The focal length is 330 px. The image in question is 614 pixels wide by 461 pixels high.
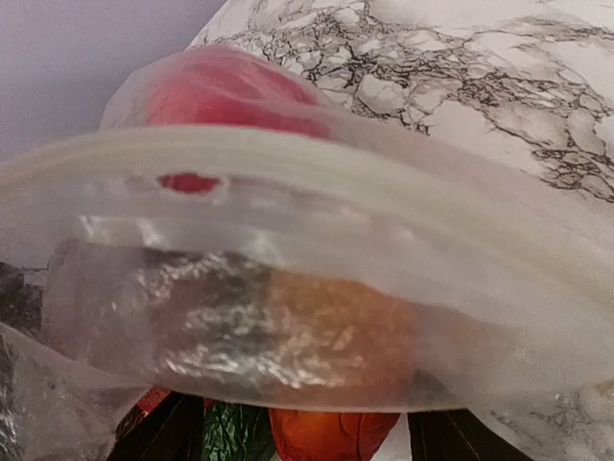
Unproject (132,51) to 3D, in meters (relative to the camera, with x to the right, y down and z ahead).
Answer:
(-0.274, -0.291, 0.446)

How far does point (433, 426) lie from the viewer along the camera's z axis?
0.076 m

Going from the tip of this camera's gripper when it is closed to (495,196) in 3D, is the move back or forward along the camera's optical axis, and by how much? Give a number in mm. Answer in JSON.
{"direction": "forward", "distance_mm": 28}

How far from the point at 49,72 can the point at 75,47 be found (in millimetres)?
58

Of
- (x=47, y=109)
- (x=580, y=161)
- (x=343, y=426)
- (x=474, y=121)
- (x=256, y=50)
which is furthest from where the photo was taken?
(x=47, y=109)

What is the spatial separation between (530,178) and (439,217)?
4.6 cm

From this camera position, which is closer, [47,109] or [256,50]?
[256,50]

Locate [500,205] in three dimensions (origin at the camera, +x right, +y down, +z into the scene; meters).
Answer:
(0.083, -0.010, 0.119)

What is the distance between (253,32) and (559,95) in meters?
0.300

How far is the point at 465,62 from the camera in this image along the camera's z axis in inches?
6.01

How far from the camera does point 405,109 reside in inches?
6.59

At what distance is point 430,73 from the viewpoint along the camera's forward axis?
165 millimetres

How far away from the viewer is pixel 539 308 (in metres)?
0.098

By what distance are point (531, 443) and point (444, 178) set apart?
0.116 m

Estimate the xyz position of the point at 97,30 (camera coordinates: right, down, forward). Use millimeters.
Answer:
(-321, -315, 394)

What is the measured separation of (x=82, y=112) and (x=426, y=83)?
1.751ft

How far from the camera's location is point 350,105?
19.2cm

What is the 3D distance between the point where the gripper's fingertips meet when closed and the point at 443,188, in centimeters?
9.8

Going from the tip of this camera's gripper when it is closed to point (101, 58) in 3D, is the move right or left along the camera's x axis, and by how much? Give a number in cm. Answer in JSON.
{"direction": "left", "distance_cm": 32.2}

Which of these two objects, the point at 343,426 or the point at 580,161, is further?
the point at 580,161

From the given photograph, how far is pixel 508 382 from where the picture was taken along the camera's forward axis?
0.092 m

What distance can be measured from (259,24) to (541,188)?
32.0 cm

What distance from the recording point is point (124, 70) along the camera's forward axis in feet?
1.496

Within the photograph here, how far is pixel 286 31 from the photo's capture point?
0.893ft

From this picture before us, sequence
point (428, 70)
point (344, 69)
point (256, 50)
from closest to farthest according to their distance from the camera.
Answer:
point (428, 70), point (344, 69), point (256, 50)

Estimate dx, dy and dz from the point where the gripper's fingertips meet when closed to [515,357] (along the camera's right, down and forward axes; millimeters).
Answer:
(76, -6, 1)

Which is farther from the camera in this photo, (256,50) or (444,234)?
(256,50)
